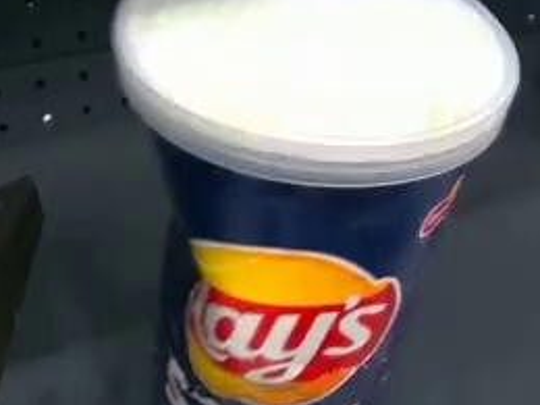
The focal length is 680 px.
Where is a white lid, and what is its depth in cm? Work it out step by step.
Pixel: (320, 67)
Endpoints: (115, 51), (518, 74)
Size in the image = sqrt((518 - 115)**2 + (74 - 51)**2) = 404 px
Actual size ~ 6.8 cm
Depth = focal length * actual size / size in the image = 680 * 6.8 / 404 = 11.4 cm
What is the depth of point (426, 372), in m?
0.318
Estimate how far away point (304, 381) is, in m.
0.141
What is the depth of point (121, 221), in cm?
37.1
